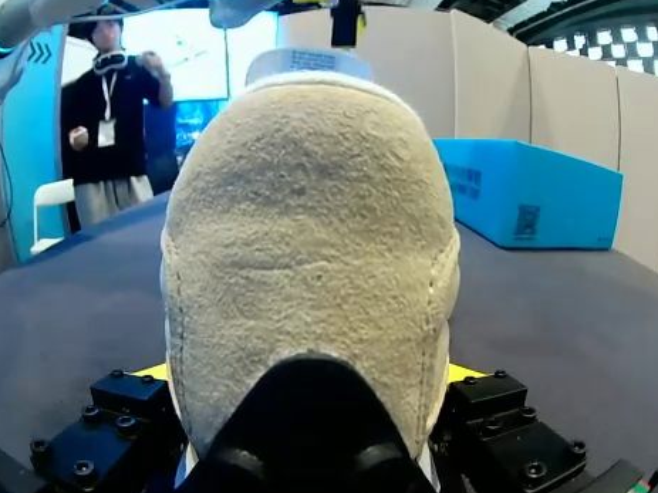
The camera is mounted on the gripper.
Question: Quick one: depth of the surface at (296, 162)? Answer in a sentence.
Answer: In camera coordinates, the surface at (296, 162) has a depth of 63 mm.

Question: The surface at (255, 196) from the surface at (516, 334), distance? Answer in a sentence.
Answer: The vector from the surface at (255, 196) to the surface at (516, 334) has a length of 198 mm.

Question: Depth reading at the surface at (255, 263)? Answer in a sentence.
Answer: From the look of it, the surface at (255, 263) is 63 mm from the camera.

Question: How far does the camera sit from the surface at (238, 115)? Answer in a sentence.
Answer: The surface at (238, 115) sits 64 mm from the camera.

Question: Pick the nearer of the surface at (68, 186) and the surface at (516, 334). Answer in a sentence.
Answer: Looking at the surface at (68, 186) and the surface at (516, 334), what sits nearer the lens is the surface at (516, 334).

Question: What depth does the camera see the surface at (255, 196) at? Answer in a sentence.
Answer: The picture puts the surface at (255, 196) at a depth of 64 mm.

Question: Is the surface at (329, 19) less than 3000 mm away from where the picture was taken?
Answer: Yes

